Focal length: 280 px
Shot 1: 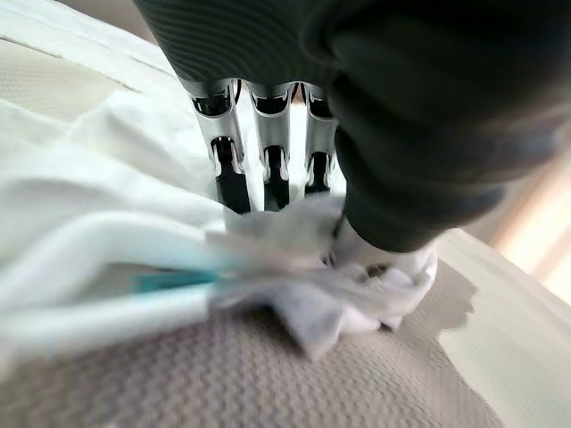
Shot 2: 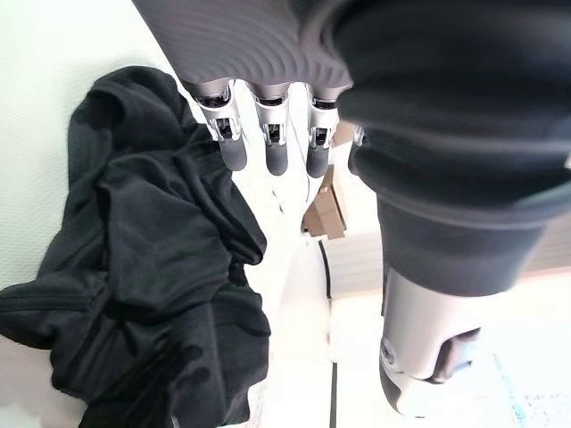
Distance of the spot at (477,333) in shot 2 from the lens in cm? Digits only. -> 11
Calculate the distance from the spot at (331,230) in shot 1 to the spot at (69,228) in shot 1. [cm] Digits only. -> 10
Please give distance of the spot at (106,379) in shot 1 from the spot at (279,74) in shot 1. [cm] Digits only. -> 10
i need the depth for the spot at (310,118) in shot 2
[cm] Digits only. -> 16
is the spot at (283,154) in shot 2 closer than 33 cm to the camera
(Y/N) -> Y.
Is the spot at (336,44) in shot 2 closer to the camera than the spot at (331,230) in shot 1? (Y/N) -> Y.
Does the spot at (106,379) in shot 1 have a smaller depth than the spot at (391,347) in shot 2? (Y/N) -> Y.
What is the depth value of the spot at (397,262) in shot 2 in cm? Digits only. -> 10
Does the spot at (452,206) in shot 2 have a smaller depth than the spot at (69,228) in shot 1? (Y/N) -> Y.
